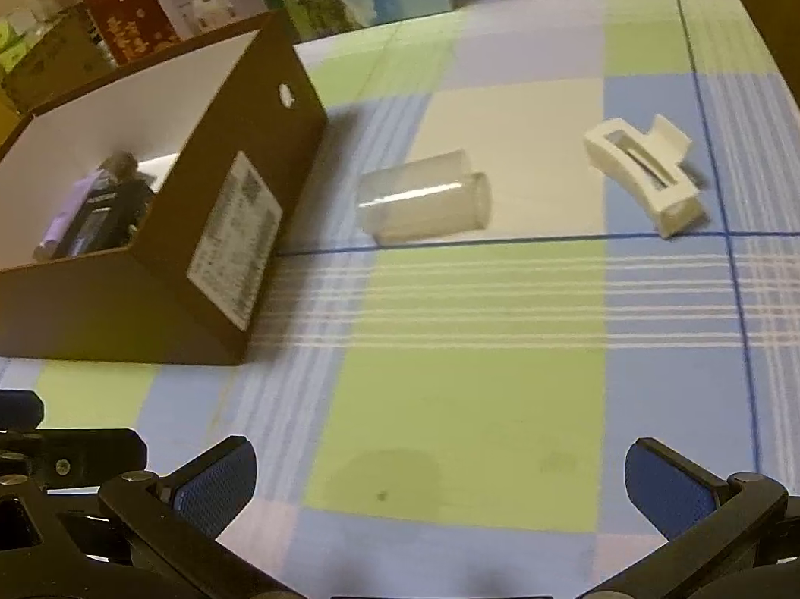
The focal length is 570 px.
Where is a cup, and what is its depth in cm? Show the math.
Position in the image: (423, 203)
Endpoints: (357, 212), (489, 186)
Size in pixels = sqrt((489 - 357)^2 + (212 - 186)^2) = 135 px
True size ≈ 9.1 cm
Depth = focal length * true size / size in pixels = 570 * 9.1 / 135 = 38.4 cm
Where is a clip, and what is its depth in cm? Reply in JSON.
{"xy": [644, 172], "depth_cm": 31.4}
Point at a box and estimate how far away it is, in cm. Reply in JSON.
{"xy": [138, 281], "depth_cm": 27.4}
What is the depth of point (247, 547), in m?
0.268
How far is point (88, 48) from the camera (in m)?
1.192
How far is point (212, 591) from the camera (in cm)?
5.9
